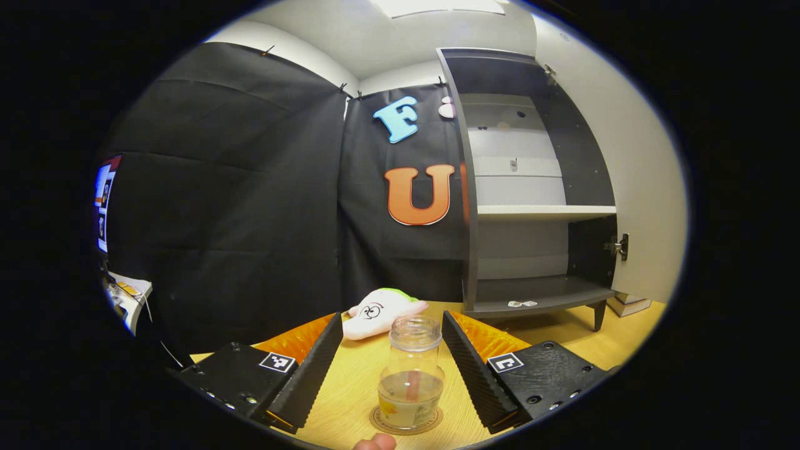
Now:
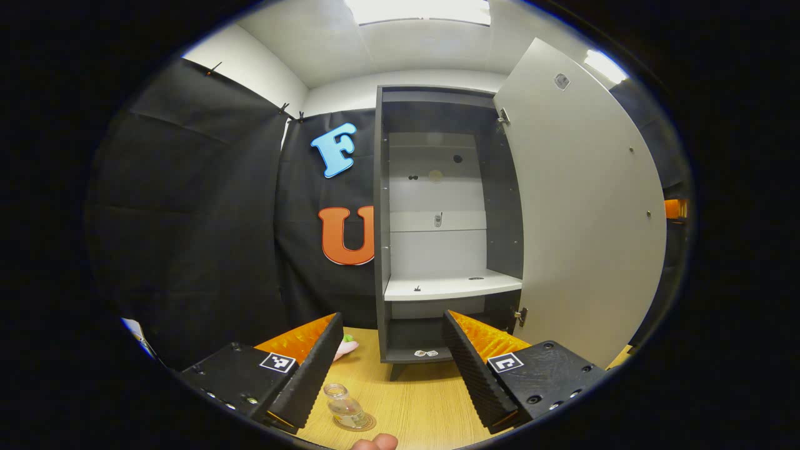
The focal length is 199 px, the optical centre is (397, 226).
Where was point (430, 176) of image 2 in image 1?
[498, 127]
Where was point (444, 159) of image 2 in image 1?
[508, 114]
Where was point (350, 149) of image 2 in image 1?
[413, 117]
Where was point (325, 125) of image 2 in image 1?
[385, 99]
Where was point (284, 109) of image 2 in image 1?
[342, 88]
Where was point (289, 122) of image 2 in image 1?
[349, 100]
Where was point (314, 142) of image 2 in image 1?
[376, 114]
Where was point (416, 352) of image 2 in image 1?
[510, 303]
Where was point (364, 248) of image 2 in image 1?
[434, 206]
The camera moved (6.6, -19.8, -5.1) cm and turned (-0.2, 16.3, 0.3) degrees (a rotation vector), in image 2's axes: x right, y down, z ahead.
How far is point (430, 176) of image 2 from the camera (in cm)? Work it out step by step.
Same point in image 1: (498, 127)
Lens distortion: too large to triangulate
Depth ≈ 68.6 cm
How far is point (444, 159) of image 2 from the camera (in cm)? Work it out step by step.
Same point in image 1: (508, 114)
Lens distortion: too large to triangulate
Depth ≈ 69.4 cm
